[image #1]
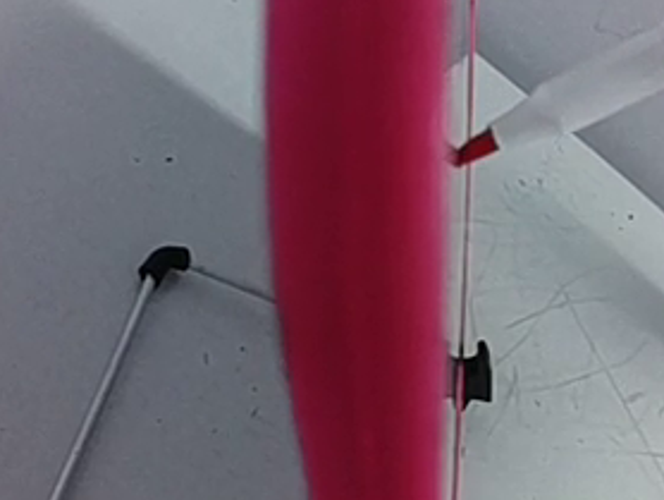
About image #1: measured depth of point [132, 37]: 47.4 cm
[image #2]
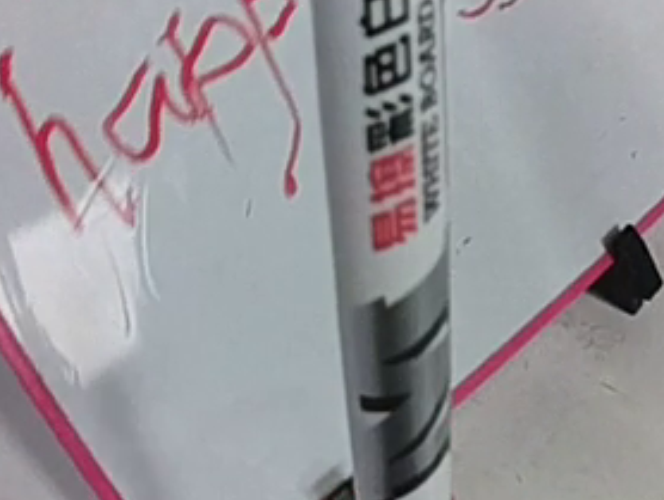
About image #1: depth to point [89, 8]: 47.0 cm
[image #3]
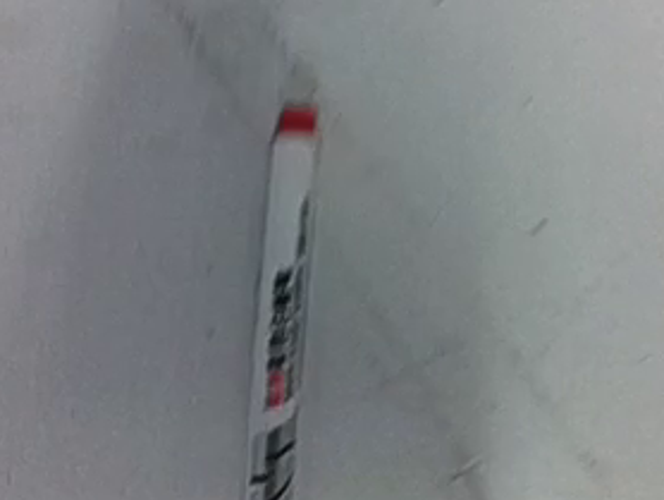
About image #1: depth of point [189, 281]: 36.6 cm
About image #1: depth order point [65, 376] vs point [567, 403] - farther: point [567, 403]
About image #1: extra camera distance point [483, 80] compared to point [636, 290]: 13.6 cm
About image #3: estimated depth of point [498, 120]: 19.1 cm
